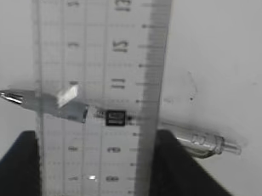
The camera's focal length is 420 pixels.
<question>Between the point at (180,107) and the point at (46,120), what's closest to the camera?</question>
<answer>The point at (46,120)</answer>
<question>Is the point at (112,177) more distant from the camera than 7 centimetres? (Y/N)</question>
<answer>Y</answer>
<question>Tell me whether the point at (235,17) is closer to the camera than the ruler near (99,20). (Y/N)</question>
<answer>N</answer>
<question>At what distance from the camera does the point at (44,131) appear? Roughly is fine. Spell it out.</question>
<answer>Eleven centimetres</answer>
